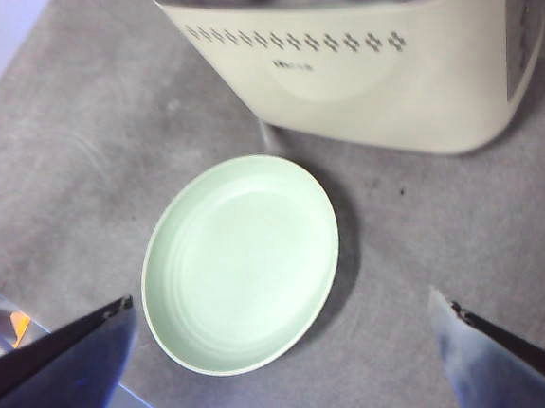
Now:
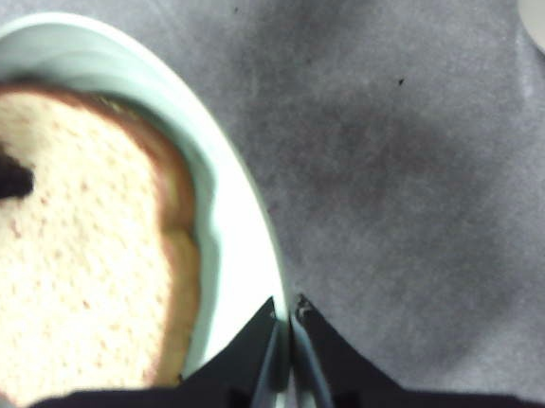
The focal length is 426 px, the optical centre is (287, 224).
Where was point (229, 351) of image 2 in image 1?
on the gripper
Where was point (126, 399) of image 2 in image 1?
on the gripper
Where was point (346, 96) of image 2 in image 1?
[188, 163]
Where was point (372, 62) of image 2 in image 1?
[199, 144]
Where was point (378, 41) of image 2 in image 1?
[201, 134]
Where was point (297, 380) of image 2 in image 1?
on the gripper
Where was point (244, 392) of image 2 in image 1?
on the gripper
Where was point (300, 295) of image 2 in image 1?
on the gripper
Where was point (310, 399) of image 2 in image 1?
on the gripper
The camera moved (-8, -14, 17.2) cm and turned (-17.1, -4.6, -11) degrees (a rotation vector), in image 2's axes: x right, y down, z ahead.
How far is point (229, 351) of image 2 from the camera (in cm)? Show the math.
Match in image 1: it moves with the camera, so can't triangulate
Estimated depth ~ 9.4 cm
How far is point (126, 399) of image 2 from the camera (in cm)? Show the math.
Match in image 1: it moves with the camera, so can't triangulate
Estimated depth ~ 5.6 cm
